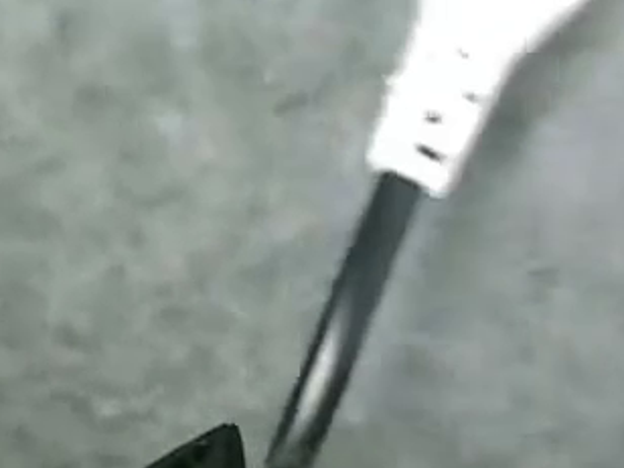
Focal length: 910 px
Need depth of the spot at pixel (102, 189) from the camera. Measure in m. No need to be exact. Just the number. 0.12
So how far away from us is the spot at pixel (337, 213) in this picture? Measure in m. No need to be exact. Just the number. 0.12
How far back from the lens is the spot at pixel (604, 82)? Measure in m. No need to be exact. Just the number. 0.12
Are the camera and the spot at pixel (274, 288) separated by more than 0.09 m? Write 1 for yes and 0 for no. 1
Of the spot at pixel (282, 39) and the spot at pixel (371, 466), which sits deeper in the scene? spot at pixel (371, 466)
